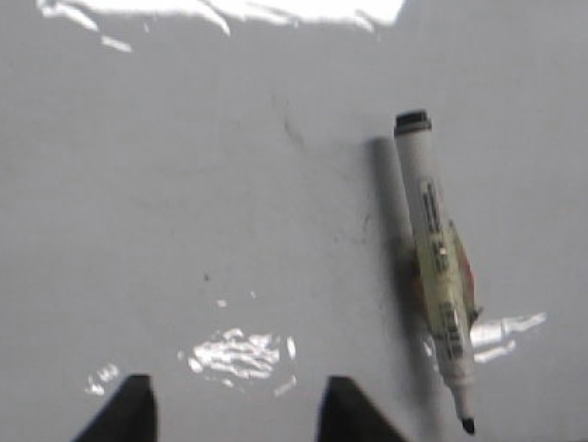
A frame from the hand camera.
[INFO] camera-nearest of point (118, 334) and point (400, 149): point (118, 334)
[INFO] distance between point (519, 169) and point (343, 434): 24.6 cm
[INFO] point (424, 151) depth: 28.6 cm
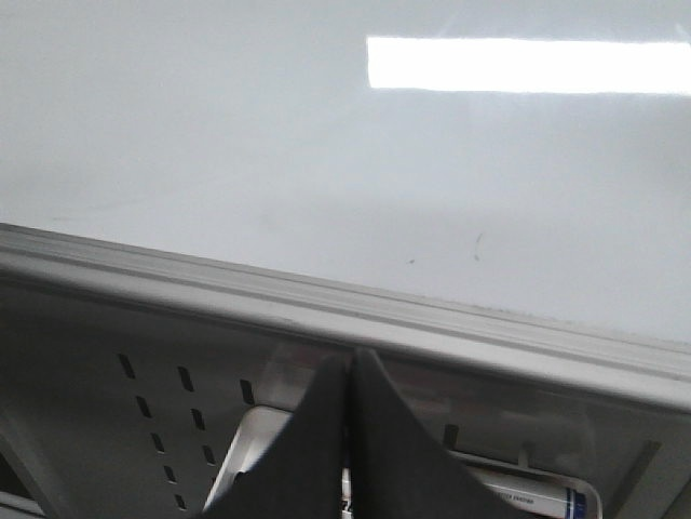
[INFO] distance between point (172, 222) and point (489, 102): 13.3 cm
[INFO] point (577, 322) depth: 19.2 cm
